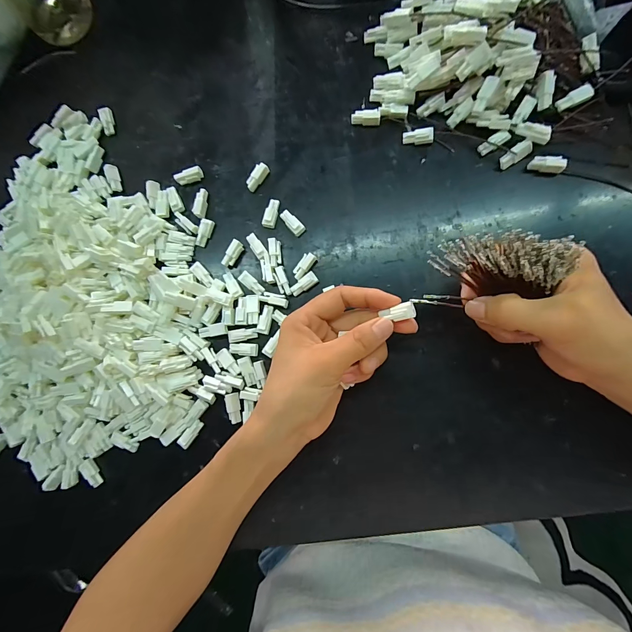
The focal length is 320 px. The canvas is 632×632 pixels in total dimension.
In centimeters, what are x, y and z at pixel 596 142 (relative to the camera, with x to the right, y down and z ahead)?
(23.1, -14.3, 26.4)

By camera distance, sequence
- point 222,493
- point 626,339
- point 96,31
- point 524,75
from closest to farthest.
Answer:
point 626,339 → point 222,493 → point 524,75 → point 96,31

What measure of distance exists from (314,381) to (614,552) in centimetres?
134.0

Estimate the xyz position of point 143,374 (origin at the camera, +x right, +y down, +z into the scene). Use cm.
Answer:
(-14.9, 5.0, 27.8)

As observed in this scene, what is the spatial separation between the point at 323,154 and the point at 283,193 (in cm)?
5.1

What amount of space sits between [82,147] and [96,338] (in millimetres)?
190

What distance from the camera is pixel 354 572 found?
0.280 meters

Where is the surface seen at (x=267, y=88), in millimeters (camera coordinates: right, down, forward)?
(-46, -217, 307)

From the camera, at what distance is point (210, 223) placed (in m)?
0.294

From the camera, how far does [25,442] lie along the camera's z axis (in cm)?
29.3

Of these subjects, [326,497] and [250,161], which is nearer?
[326,497]

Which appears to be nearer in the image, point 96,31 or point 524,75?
point 524,75

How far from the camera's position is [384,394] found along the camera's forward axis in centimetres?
26.8

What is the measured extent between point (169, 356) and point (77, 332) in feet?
0.273

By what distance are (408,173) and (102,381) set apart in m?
0.324

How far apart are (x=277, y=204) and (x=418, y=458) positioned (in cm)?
24.7

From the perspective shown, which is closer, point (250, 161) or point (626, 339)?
point (626, 339)

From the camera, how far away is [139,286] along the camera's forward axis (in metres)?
0.292

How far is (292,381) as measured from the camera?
0.681 feet

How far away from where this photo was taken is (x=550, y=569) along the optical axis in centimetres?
45.6

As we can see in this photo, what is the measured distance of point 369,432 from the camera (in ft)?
0.879

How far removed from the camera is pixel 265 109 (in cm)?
30.5

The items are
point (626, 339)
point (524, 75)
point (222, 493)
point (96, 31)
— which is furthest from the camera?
point (96, 31)
